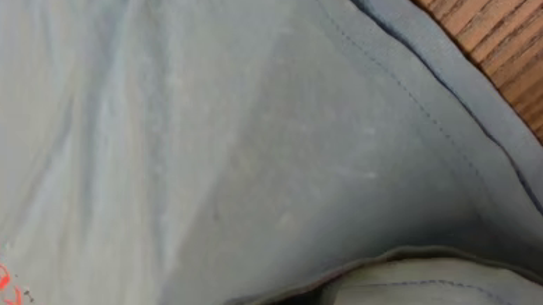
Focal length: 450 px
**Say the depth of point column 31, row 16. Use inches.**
Depth: 9.7 in.

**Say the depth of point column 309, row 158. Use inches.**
Depth: 6.9 in.

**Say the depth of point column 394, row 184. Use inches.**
Depth: 6.3 in.

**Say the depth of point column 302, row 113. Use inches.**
Depth: 6.7 in.

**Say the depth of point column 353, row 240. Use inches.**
Depth: 6.9 in.

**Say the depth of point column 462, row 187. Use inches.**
Depth: 5.8 in.

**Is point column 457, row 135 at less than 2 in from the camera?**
no

